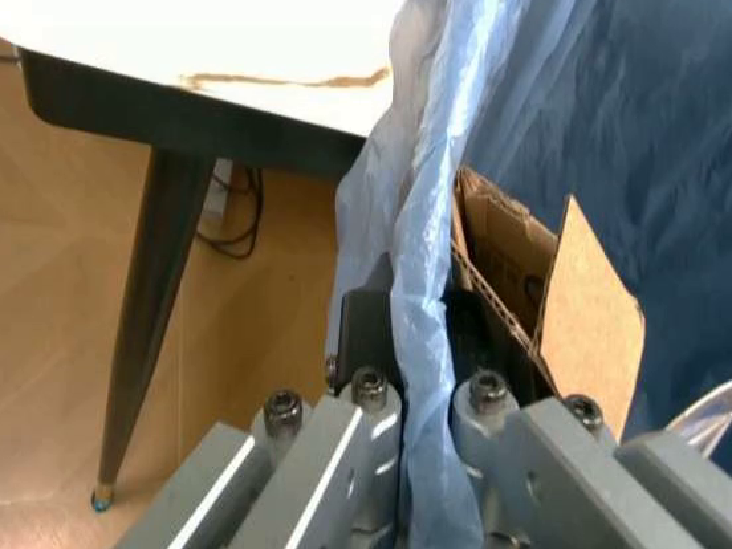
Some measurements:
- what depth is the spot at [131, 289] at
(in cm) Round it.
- 40 centimeters
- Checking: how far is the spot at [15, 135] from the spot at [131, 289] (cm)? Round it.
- 74 centimeters
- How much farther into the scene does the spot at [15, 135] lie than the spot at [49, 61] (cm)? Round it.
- 70 centimeters
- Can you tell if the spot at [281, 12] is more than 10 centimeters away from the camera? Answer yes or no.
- yes
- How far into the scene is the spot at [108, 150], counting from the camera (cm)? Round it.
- 97 centimeters
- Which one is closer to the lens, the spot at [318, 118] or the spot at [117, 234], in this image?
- the spot at [318, 118]
